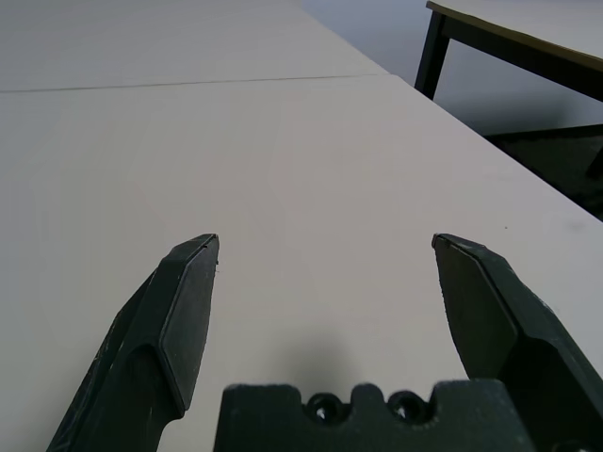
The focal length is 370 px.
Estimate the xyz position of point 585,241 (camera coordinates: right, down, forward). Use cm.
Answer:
(17.4, 0.9, 22.0)

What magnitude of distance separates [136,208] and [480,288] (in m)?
0.208

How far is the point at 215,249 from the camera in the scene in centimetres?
12.0

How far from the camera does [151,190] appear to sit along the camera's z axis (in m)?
0.253

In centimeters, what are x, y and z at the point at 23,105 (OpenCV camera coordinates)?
(-26.8, -11.9, 36.2)

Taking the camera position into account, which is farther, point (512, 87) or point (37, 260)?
point (512, 87)

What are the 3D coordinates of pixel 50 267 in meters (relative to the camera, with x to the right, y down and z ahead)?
(-0.129, 0.022, 0.194)

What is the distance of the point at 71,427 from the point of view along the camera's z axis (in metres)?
0.062

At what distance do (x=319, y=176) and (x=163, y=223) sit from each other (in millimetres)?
113

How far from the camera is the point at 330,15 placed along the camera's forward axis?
144.1 centimetres

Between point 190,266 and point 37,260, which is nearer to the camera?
point 190,266

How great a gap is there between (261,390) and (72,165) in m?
0.280

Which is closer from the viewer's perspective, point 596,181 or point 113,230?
point 113,230

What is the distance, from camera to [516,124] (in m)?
2.049

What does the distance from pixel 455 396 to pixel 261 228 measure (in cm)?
17.1

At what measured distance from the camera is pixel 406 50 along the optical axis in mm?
1619

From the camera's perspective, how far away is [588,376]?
0.068 meters

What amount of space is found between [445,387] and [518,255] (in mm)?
179

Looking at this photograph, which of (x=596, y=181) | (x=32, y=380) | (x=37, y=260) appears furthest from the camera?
(x=596, y=181)

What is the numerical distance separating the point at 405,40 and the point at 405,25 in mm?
59

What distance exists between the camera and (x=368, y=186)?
0.261 metres

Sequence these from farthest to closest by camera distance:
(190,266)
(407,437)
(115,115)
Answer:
(115,115) > (190,266) > (407,437)

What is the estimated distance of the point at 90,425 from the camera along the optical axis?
2.46 inches
